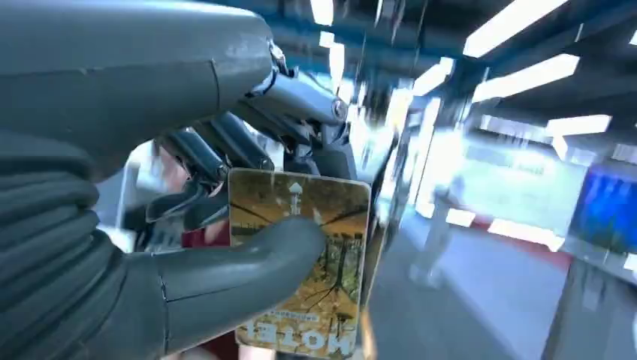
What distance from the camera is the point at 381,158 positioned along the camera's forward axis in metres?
1.949
